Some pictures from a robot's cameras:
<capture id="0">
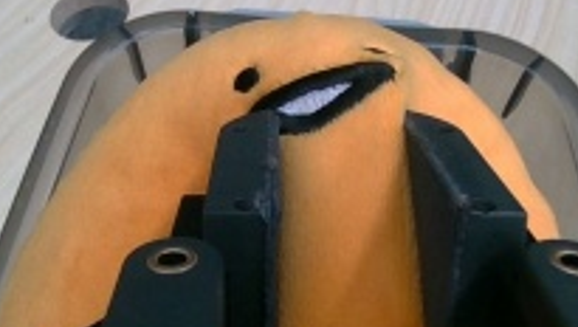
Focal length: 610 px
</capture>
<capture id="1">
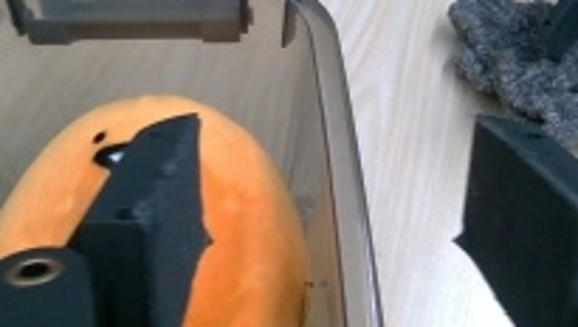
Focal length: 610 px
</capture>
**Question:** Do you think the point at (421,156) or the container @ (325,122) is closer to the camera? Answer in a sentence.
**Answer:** The container @ (325,122) is nearer the lens.

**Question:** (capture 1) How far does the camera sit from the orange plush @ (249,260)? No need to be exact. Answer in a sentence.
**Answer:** Its depth is about 21 centimeters.

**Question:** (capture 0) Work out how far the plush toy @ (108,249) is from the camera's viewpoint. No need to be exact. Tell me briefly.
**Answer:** Depth: 10 centimeters.

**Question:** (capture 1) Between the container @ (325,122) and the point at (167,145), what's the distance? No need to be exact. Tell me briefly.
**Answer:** About 11 centimeters.

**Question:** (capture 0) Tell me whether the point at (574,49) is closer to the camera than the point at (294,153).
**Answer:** no

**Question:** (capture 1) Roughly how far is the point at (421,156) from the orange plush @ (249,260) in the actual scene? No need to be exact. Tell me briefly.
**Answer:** Around 17 centimeters, point to point.

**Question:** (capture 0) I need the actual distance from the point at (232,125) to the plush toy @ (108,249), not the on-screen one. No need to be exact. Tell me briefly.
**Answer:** ~3 centimeters

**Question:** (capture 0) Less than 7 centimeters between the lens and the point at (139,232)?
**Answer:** no

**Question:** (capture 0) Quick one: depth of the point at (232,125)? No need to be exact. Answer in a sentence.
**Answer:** It's about 10 centimeters away.

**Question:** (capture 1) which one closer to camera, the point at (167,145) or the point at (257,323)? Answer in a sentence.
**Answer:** The point at (167,145) is closest.

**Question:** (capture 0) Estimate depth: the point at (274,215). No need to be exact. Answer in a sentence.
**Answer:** The camera is 8 centimeters from the point at (274,215).

